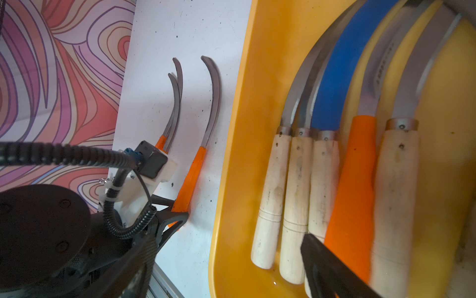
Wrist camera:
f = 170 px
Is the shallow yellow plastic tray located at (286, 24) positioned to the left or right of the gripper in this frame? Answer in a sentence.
In this image, the shallow yellow plastic tray located at (286, 24) sits on the gripper's right.

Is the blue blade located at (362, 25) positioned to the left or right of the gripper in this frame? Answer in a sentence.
In this image, the blue blade located at (362, 25) sits on the gripper's right.

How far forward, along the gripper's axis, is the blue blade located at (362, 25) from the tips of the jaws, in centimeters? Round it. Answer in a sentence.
Moving straight along its axis, the tool tip reaches the level of the blue blade located at (362, 25) after 12 centimeters.

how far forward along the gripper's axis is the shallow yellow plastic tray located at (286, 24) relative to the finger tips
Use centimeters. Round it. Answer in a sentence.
The approach depth from the fingertips to the shallow yellow plastic tray located at (286, 24) is about 17 centimeters.

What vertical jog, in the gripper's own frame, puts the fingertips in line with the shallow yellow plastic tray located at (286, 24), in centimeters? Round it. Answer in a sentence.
In the gripper's frame, the vertical correction needed to align with the shallow yellow plastic tray located at (286, 24) is 12 centimeters up.

